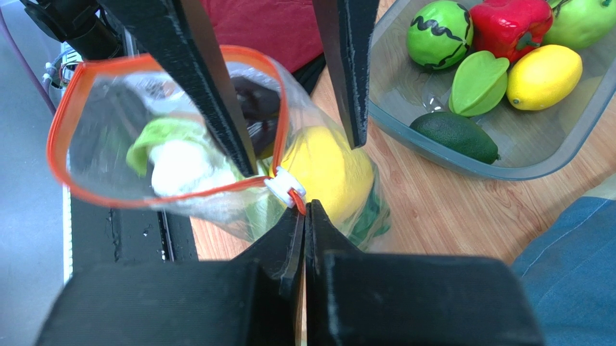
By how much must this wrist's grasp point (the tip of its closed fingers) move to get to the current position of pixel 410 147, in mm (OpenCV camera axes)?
(118, -44, 193)

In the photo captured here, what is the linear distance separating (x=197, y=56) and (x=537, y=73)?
409 millimetres

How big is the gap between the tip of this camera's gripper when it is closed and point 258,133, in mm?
78

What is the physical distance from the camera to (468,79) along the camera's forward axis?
36.0 cm

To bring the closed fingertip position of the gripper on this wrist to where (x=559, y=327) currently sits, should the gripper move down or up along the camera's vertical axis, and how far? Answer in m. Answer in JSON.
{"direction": "down", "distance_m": 0.090}

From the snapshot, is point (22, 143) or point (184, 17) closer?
point (184, 17)

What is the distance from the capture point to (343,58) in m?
0.10

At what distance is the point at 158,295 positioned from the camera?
0.03 m

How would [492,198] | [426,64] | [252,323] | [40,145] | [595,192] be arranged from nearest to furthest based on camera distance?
[252,323], [595,192], [492,198], [426,64], [40,145]

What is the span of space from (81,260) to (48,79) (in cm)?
34.1

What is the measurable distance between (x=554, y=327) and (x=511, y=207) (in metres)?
0.17

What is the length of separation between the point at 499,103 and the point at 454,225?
181mm

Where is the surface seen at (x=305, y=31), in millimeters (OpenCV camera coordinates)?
(2, -206, 454)

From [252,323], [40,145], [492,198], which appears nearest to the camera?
[252,323]

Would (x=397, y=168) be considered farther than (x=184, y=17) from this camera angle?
Yes

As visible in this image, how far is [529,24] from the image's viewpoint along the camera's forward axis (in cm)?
35.3

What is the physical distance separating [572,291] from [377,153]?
0.23 m

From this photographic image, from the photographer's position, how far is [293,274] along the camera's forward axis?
0.07m

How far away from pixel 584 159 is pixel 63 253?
2.148 ft

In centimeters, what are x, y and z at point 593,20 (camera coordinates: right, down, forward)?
(33.4, -17.5, 35.6)

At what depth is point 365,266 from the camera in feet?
0.11

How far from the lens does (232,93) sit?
0.10 metres

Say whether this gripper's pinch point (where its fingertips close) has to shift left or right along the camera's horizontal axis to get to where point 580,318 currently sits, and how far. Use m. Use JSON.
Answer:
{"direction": "right", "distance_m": 0.187}

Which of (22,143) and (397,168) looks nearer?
(397,168)

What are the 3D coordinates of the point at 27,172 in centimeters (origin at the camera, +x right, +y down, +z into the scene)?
(-41.0, 0.1, 45.5)

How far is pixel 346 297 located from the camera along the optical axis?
0.03m

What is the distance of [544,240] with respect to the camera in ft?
0.95
